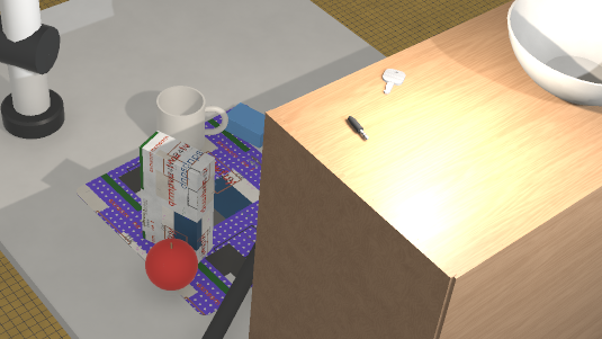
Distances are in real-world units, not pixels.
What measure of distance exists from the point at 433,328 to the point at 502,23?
1.411 ft

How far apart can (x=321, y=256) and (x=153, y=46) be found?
0.818 m

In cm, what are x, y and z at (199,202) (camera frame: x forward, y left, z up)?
(135.5, 13.6, -4.4)

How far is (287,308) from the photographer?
1212mm

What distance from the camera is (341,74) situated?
1783 mm

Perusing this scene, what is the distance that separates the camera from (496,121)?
3.576 ft

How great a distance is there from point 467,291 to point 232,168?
69.3 centimetres

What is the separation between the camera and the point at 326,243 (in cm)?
107.6

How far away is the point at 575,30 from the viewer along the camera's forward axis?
3.904ft

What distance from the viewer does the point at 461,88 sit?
112.6 cm

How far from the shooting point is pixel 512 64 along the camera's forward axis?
1166mm

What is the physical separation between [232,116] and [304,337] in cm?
52.4

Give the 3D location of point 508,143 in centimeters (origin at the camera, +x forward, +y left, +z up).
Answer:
(106.4, -21.9, 2.7)

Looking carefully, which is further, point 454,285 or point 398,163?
point 398,163

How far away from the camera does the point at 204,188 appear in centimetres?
135.0
